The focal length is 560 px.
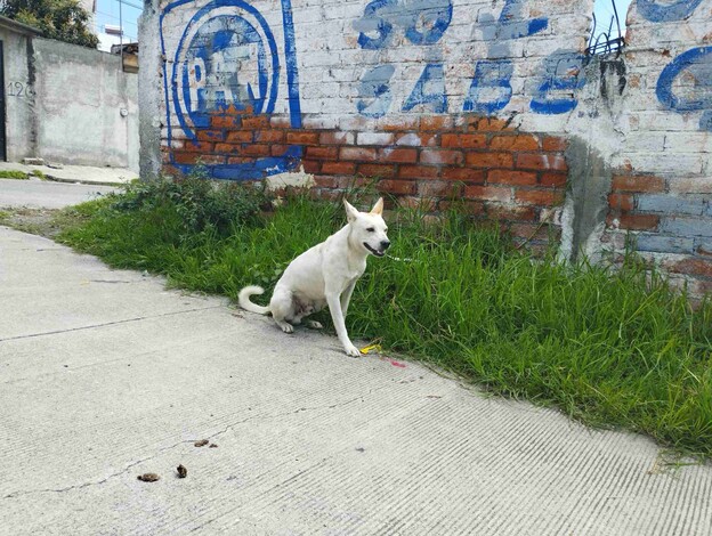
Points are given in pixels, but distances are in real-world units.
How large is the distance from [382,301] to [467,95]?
1686 millimetres

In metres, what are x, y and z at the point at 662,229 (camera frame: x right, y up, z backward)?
(1.91, 0.24, -3.46)

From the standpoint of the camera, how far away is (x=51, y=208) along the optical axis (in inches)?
274

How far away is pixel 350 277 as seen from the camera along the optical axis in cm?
303

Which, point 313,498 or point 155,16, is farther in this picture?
point 155,16

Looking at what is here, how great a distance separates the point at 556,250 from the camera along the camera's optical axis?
375cm

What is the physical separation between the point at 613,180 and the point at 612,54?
0.80m

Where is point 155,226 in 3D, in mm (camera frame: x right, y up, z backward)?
(-1689, 351, -4684)

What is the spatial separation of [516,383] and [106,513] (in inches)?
72.4

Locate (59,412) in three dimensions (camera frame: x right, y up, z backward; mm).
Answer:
(-1082, -527, -2029)

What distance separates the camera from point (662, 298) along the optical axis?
10.8ft

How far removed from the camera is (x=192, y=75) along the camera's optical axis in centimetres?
531

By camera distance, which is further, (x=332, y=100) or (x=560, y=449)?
(x=332, y=100)

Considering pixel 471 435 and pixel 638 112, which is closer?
pixel 471 435

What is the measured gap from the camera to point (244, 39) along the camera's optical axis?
4949mm

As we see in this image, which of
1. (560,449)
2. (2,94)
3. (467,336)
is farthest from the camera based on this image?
(2,94)

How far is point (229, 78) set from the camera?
507 centimetres

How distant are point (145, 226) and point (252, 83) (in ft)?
5.14

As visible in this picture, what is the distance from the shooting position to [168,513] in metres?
1.53

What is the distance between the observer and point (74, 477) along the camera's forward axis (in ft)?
5.40

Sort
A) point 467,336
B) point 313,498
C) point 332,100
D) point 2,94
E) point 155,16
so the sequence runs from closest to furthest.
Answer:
point 313,498
point 467,336
point 332,100
point 155,16
point 2,94

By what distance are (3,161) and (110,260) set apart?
1113cm

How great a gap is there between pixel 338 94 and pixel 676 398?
3274 mm
